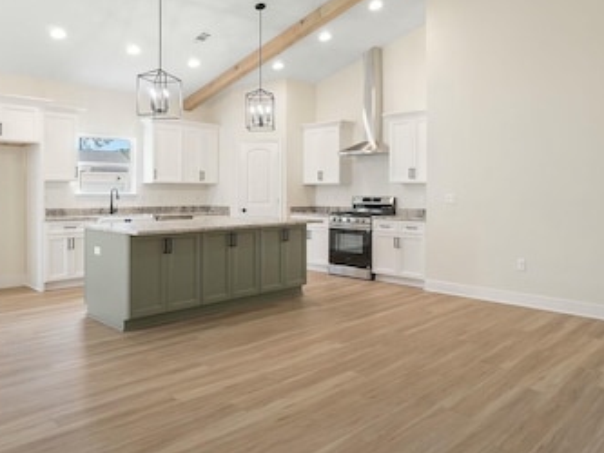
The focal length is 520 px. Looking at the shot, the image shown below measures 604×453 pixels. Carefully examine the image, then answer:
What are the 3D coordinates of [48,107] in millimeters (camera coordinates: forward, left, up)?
(6593, 3335, 1568)

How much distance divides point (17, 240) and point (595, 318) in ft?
23.0

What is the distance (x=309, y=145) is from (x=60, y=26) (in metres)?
4.08

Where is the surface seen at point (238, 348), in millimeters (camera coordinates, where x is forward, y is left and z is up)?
(4215, 516, -973)

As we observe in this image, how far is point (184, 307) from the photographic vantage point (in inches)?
199

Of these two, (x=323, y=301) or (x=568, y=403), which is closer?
(x=568, y=403)

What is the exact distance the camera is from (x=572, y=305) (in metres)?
5.29

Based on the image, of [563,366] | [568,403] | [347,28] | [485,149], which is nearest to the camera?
[568,403]

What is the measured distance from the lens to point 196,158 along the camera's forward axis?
341 inches

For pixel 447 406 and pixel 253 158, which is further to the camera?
pixel 253 158

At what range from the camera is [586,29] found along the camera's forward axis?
502 cm

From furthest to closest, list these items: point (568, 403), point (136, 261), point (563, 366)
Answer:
1. point (136, 261)
2. point (563, 366)
3. point (568, 403)

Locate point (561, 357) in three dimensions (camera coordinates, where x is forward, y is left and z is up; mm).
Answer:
(4009, -1953, -979)

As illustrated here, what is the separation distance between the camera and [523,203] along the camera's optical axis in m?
5.59

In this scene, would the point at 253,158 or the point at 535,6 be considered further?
the point at 253,158

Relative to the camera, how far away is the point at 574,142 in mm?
5184

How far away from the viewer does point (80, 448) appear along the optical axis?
102 inches

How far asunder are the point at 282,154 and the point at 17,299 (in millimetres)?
4327

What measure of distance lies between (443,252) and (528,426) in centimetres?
358

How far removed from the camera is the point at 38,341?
172 inches

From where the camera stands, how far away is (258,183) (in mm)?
8574

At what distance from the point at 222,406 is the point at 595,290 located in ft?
12.9

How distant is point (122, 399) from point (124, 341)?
126cm
